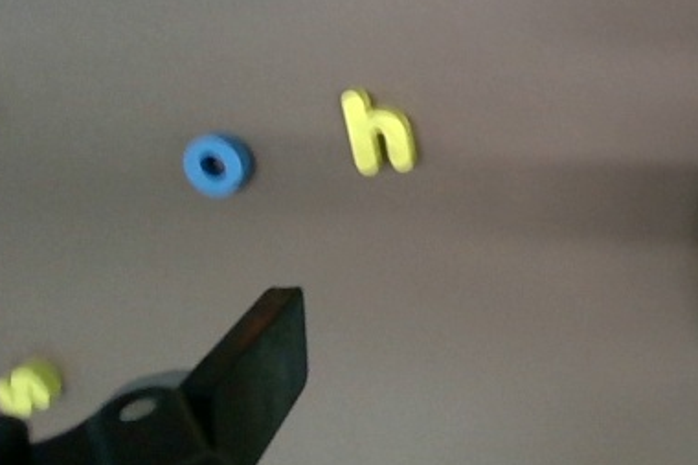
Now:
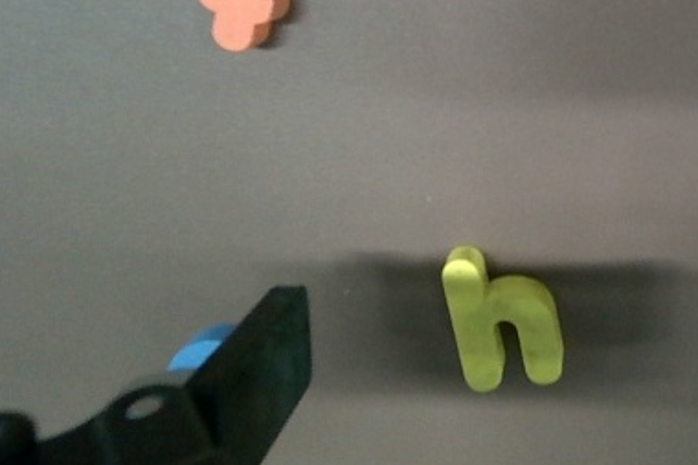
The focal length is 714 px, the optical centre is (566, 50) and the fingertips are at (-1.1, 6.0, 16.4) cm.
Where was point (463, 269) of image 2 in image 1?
[355, 101]
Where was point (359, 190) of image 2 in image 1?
[296, 54]
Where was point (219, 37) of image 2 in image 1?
out of view
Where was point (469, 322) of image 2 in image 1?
[358, 132]
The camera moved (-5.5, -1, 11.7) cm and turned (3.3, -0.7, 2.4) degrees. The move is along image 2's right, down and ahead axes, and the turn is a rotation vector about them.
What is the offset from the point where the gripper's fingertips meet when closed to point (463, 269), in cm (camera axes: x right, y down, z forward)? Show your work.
In image 1: (355, 101)
Lens distortion: small
With the camera's turn undone = (355, 101) rotated by (-3.3, 0.7, -2.4) degrees = (366, 151)
Parallax in y = 151 - 269 = -118 px
Pixels from centre = 151 - 50 = 101 px
Depth = (focal length · move down - pixels from centre · move ahead) / parallax = (714 · (-1) - 101 · 11.7) / (-118) = (-714 - 1181.7) / (-118) = -1895.7 / (-118) = 16.1 cm
Right of the camera = (x - centre x) · depth / focal length = (463 - 566) · 16.1 / 714 = -2.3 cm
Down from the camera = (y - centre y) · depth / focal length = (269 - 50) · 16.1 / 714 = 4.9 cm
Offset = (right, down, depth) - fingertips = (-2.3, 4.9, 16.1) - (-1.1, 6.0, 16.4) = (-1.2, -1.1, -0.3) cm
Between the fingers? maybe
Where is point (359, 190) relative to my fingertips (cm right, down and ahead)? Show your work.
In image 1: (296, 54)
Lens distortion: small
With the camera's turn undone = (296, 54) rotated by (-3.3, 0.7, -2.4) degrees = (307, 106)
Parallax in y = 106 - 190 = -84 px
Pixels from centre = 106 - 50 = 56 px
Depth = (focal length · move down - pixels from centre · move ahead) / parallax = (714 · (-1) - 56 · 11.7) / (-84) = (-714 - 655.2) / (-84) = -1369.2 / (-84) = 16.3 cm
Right of the camera = (x - centre x) · depth / focal length = (359 - 566) · 16.3 / 714 = -4.7 cm
Down from the camera = (y - centre y) · depth / focal length = (190 - 50) · 16.3 / 714 = 3.2 cm
Offset = (right, down, depth) - fingertips = (-4.7, 3.2, 16.3) - (-1.1, 6.0, 16.4) = (-3.6, -2.8, -0.1) cm
Between the fingers? no
